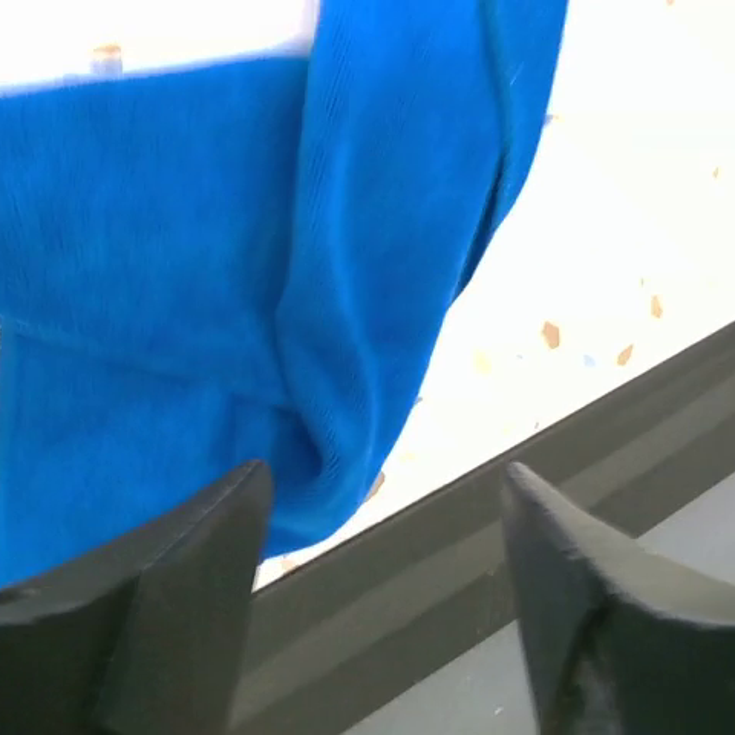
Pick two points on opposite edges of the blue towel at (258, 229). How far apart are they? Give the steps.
True size ≈ 16.6 cm
Edges: (223, 64), (323, 537)
Apparent size = √((323 - 223)² + (537 - 64)²) = 483 px
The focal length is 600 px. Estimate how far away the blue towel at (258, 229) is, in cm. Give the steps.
Distance from the camera = focal length × true size / apparent size = 600 × 16.6 / 483 = 20.6 cm
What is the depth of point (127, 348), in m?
0.193
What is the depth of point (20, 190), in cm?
16.2
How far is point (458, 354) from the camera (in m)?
0.273
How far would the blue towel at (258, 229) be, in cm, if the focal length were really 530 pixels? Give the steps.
Distance from the camera = focal length × true size / apparent size = 530 × 16.6 / 483 = 18.2 cm
